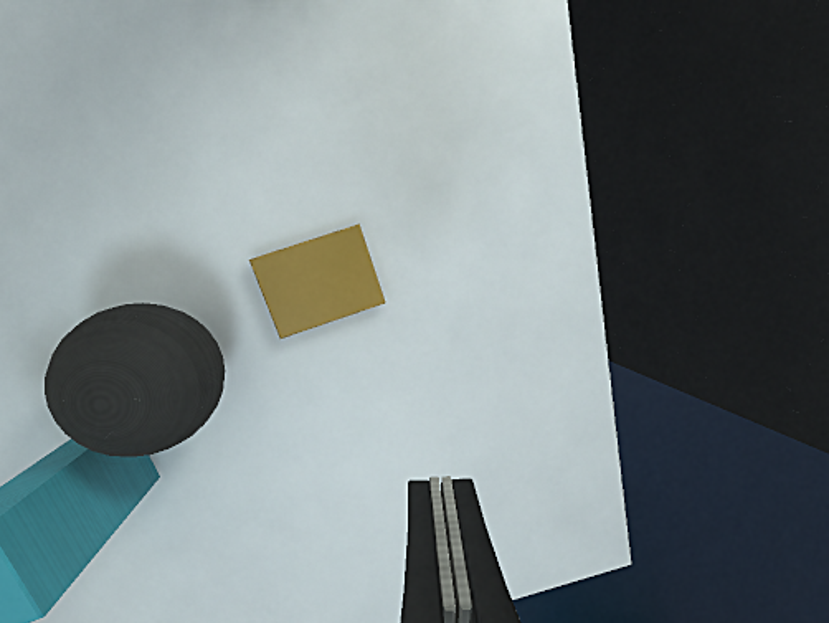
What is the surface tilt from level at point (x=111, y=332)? about 49°
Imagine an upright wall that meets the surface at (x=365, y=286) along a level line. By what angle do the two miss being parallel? about 90°
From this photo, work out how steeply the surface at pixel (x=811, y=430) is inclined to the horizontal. about 90°
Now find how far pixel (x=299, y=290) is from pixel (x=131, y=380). about 8.5 cm
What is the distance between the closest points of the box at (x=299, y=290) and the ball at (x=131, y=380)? about 2.9 cm
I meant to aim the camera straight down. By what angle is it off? about 12°
